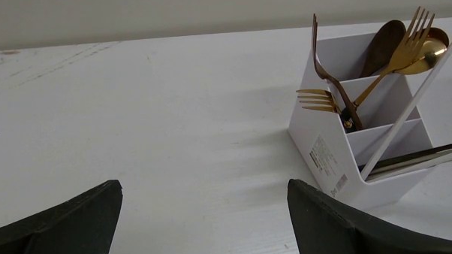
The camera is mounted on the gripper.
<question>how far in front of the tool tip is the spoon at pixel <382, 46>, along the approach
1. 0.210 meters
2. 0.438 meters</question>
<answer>1. 0.210 meters</answer>
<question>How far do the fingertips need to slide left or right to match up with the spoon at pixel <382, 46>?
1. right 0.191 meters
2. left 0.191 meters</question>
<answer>1. right 0.191 meters</answer>
